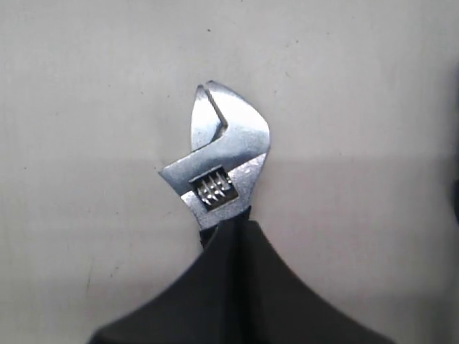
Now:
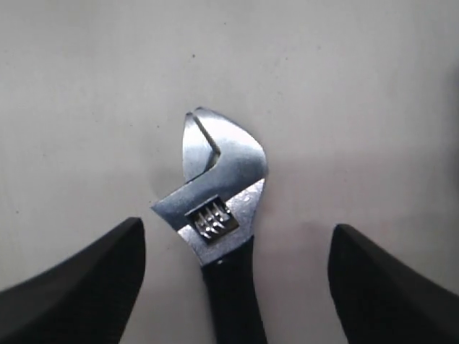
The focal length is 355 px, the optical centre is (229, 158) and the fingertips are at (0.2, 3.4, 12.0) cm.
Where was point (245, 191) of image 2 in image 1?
[247, 163]
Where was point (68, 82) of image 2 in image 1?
[84, 45]
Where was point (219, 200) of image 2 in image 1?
[222, 170]
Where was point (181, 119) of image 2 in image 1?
[192, 93]
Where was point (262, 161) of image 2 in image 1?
[265, 136]
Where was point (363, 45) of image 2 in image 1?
[368, 37]
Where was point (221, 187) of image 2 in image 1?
[225, 158]
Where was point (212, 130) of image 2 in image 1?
[221, 104]
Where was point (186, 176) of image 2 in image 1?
[193, 146]
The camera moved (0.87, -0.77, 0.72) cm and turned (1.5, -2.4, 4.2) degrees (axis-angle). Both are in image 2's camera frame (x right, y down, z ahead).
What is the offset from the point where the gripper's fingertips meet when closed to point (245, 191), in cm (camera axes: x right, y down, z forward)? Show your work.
Match in image 1: (247, 163)
Lens distortion: small
Corrected for the turn = (247, 163) rotated by (-1.5, 2.4, -4.2) degrees = (263, 170)
Shift in y = 170 − 191 = -21 px
Pixels from centre = 170 − 158 = 12 px
Depth = (focal length × move down − pixels from centre × move ahead) / shift = (355 × (-0.77) − 12 × 0.72) / (-21) = (-273.35 − 8.64) / (-21) = -281.99 / (-21) = 13.4 cm
Right of the camera = (x − centre x) × depth / focal length = (245 − 229) × 13.4 / 355 = 0.6 cm
Down from the camera = (y − centre y) × depth / focal length = (191 − 158) × 13.4 / 355 = 1.2 cm
From the fingertips = (right, down, depth) − fingertips = (0.6, 1.2, 13.4) − (0.2, 3.4, 12.0) = (0.4, -2.2, 1.4) cm
Between the fingers? no
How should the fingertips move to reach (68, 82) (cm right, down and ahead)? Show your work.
Match in image 1: (84, 45)
Lens distortion: small
Corrected for the turn = (84, 45) rotated by (-1.5, 2.4, -4.2) degrees = (95, 67)
Shift in x = 95 − 68 = 27 px
Pixels from centre = 95 − 229 = -134 px
Depth = (focal length × move right − pixels from centre × move ahead) / shift = (355 × 0.87 − (-134) × 0.72) / 27 = (308.85 − (-96.48)) / 27 = 405.33 / 27 = 15.0 cm
Right of the camera = (x − centre x) × depth / focal length = (68 − 229) × 15.0 / 355 = -6.8 cm
Down from the camera = (y − centre y) × depth / focal length = (82 − 158) × 15.0 / 355 = -3.2 cm
From the fingertips = (right, down, depth) − fingertips = (-6.8, -3.2, 15.0) − (0.2, 3.4, 12.0) = (-7.0, -6.6, 3.0) cm
Between the fingers? no
